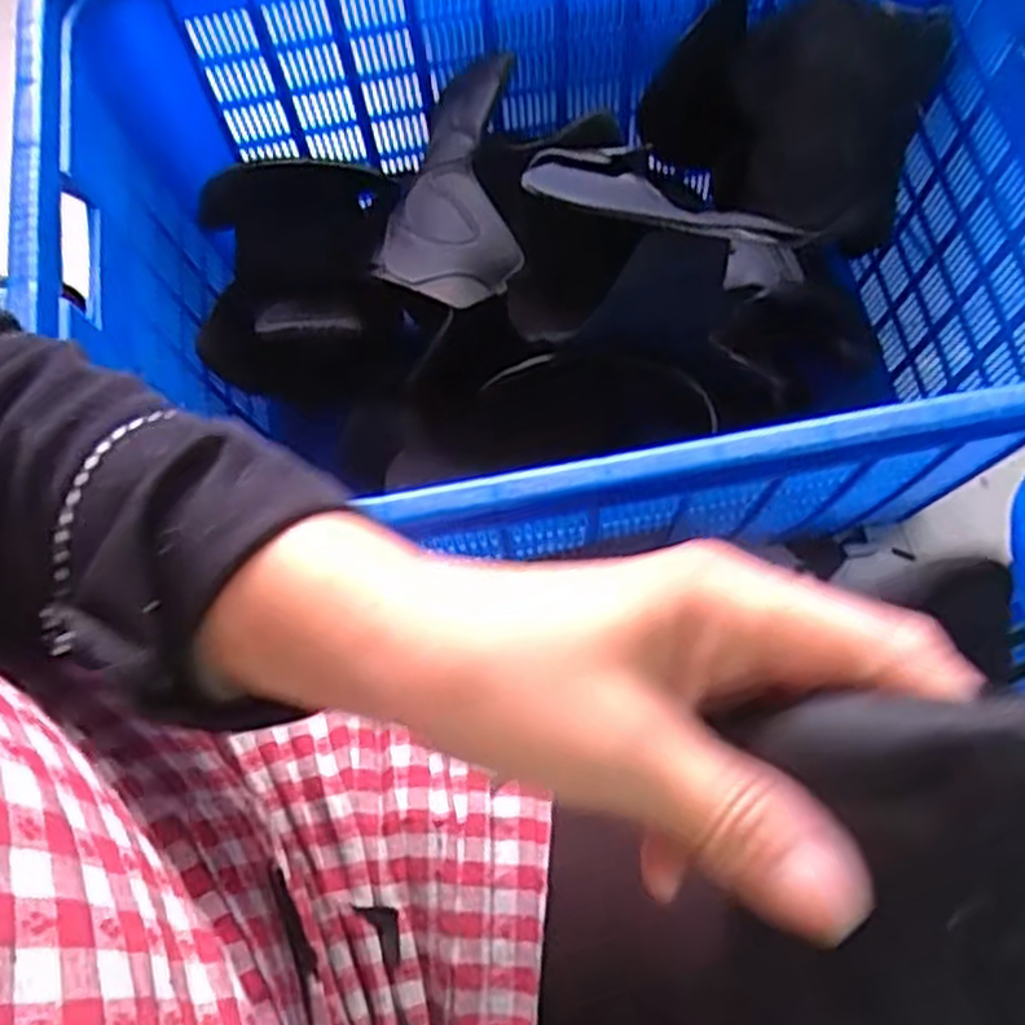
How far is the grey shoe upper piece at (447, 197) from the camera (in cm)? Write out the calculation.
Edge pixels: (511, 53), (411, 292)
Real size ~ 20.7 cm
Apparent size = sqrt((511 - 411)**2 + (292 - 53)**2) = 259 px
Focal length ~ 900 px
Depth = focal length * real size / apparent size = 900 * 20.7 / 259 = 71.9 cm
